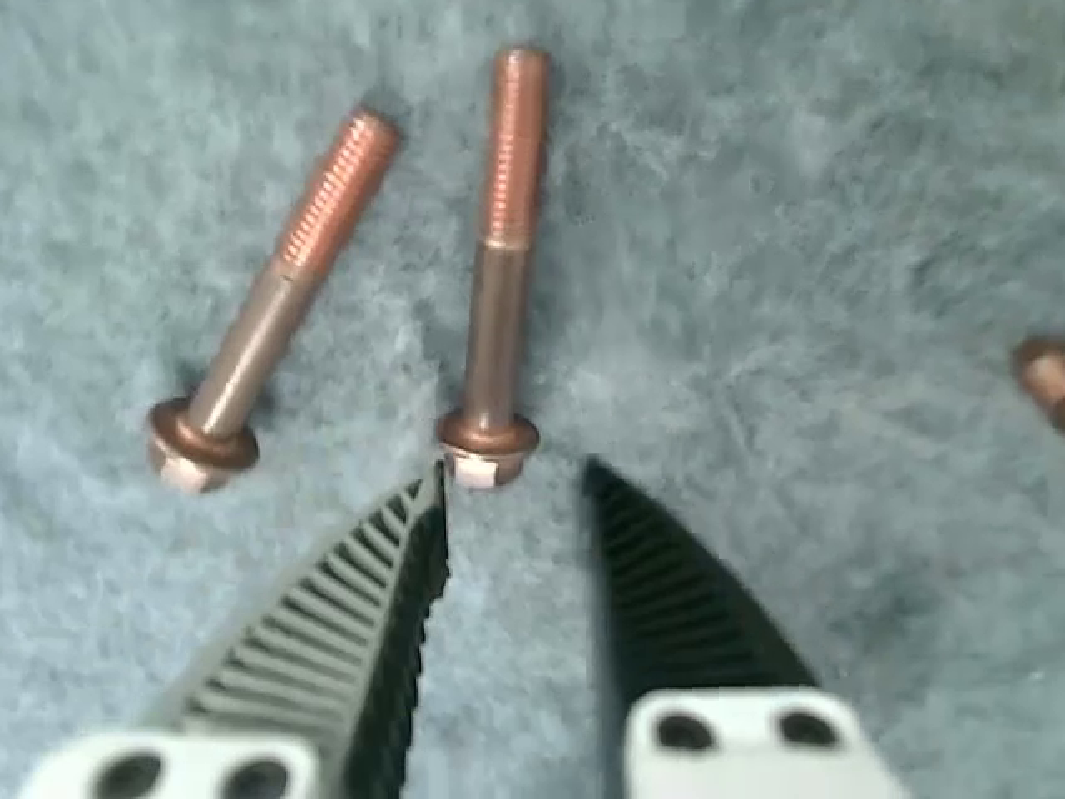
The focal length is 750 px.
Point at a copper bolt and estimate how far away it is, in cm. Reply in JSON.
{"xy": [493, 283], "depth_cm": 12.4}
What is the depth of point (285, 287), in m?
0.125
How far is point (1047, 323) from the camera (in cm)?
13.5
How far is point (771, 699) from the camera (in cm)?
7.6
